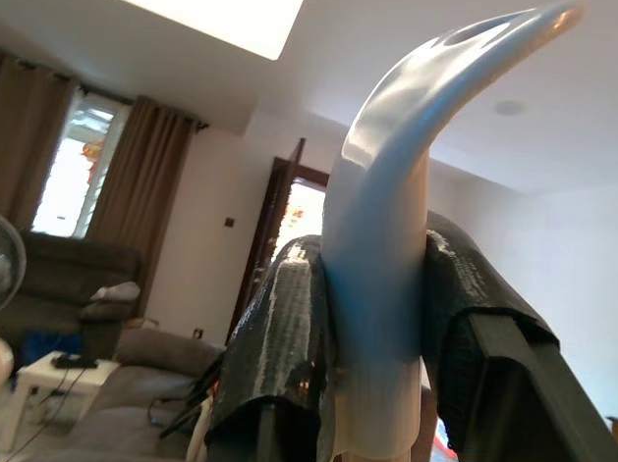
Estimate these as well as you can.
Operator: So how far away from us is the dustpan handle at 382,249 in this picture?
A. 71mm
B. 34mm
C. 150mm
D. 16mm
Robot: A.
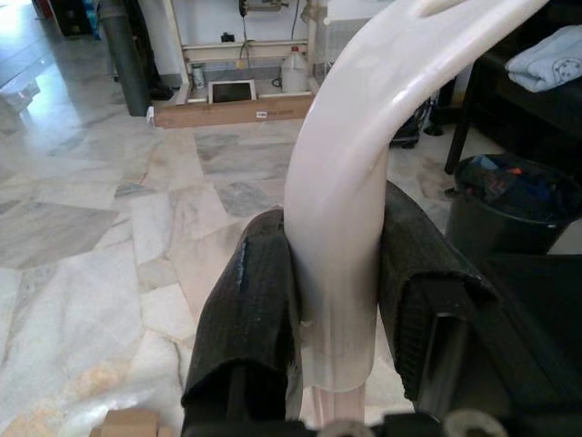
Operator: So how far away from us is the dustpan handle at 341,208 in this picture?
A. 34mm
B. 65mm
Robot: B.
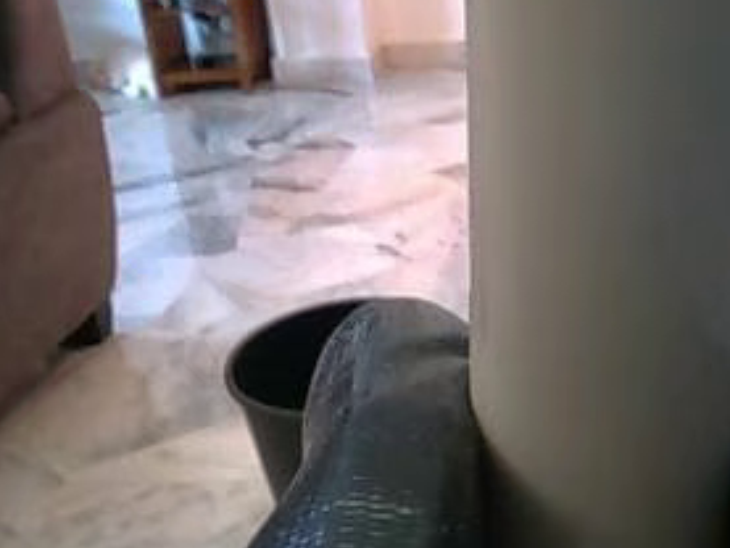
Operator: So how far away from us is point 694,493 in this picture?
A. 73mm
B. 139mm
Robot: A.
